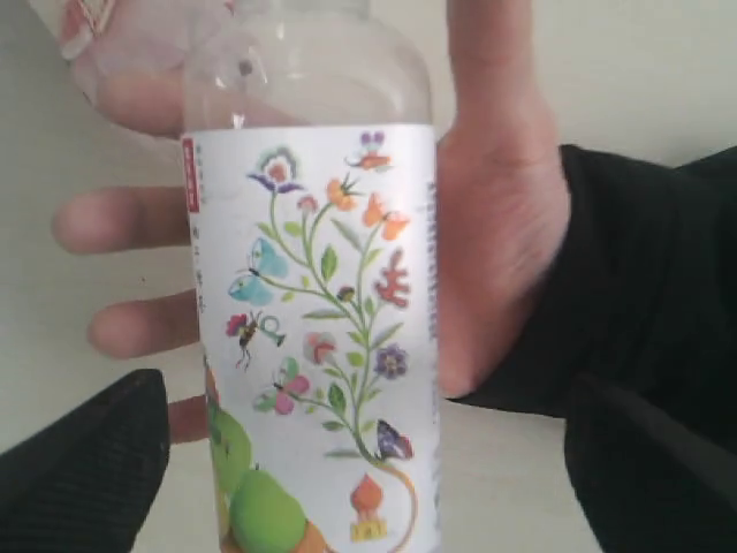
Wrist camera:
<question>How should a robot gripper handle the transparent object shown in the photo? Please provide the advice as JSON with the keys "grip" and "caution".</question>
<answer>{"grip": "Hold it around the body with gentle, even pressure.", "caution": "Wait for the person to release it before pulling, and avoid squeezing hard."}</answer>
<question>Give me the depth of the black sleeve at (x=645, y=289). Give it in millimetres.</question>
<answer>160 mm</answer>
<question>Estimate the distance that separates pixel (x=374, y=216) and the black sleeve at (x=645, y=289). Give it in millimetres.</question>
<answer>94 mm</answer>
<question>Compare the depth of pixel (x=374, y=216) and pixel (x=656, y=317); which is closer to the camera?</question>
<answer>Pixel (x=374, y=216)</answer>
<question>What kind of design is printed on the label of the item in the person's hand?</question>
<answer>Flowers, butterflies and fruit</answer>
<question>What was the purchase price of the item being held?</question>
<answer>Cannot be determined from the photo</answer>
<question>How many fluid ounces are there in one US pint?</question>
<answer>There are 16 US fluid ounces in one US pint.</answer>
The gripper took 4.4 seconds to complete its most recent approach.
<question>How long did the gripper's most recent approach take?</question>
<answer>4.4 seconds</answer>
<question>please estimate depth for pixel (x=396, y=467)
Give it in millimetres.</question>
<answer>114 mm</answer>
